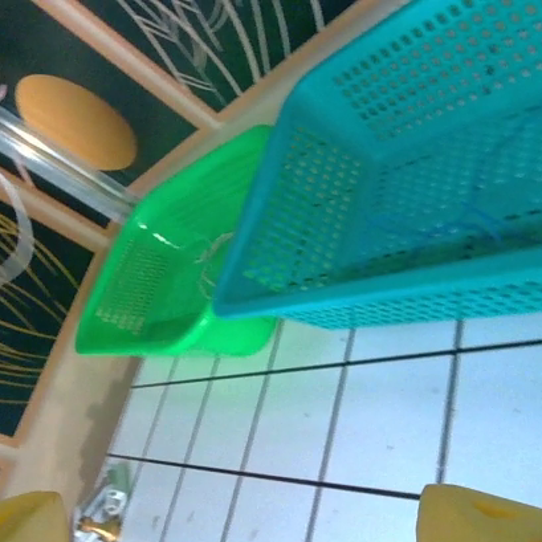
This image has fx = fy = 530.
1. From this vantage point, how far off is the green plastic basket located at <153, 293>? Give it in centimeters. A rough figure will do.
About 81 centimeters
